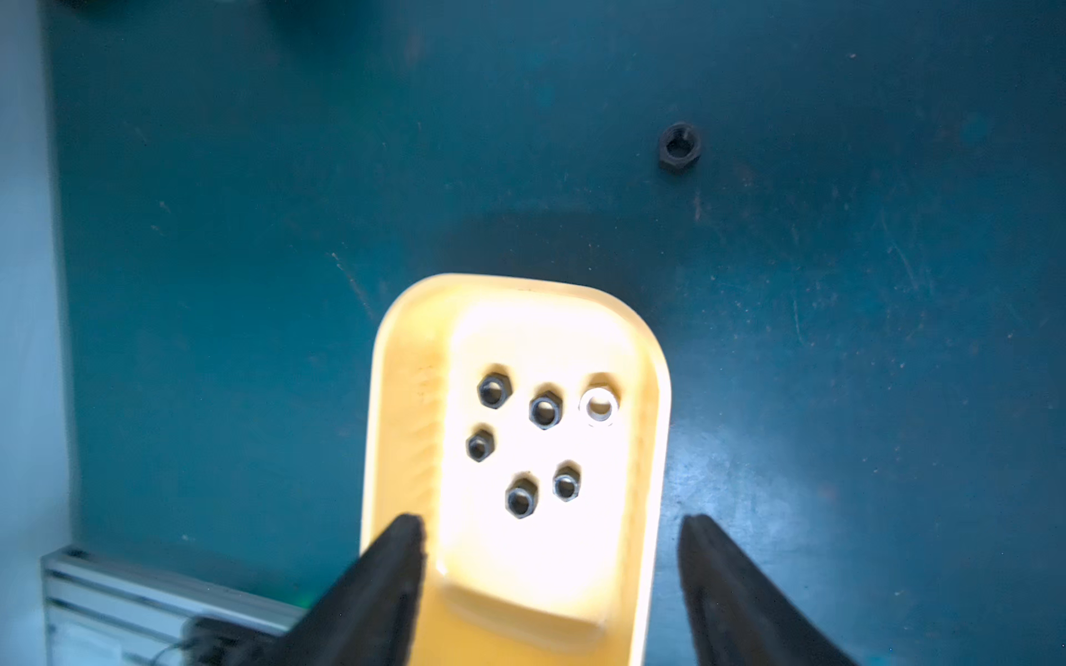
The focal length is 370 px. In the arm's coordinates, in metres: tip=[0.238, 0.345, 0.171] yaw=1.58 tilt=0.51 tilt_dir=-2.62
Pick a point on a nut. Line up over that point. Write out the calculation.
Nut: pixel (679, 142)
Going straight down, the gripper lands at: (603, 406)
Error right in the image ≈ 0.043 m
Error up in the image ≈ 0.153 m
Image right, in the arm's axes = (cos(yaw), sin(yaw)) = (cos(1.58), sin(1.58)) = (-0.009, 1.000)
Image up, in the arm's axes = (-sin(yaw), cos(yaw)) = (-1.000, -0.009)
Move = error right × image right + error up × image up = 0.043 × (-0.009, 1.000) + 0.153 × (-1.000, -0.009) = (-0.153, 0.042) m
Goal = tip + move = (0.238, 0.345) + (-0.153, 0.042) = (0.085, 0.387) m
Length of the move = √((-0.153)² + 0.042²) = 0.159 m
Lined up before moving (within 0.02 m)? 0.159 ≥ 0.02, so no
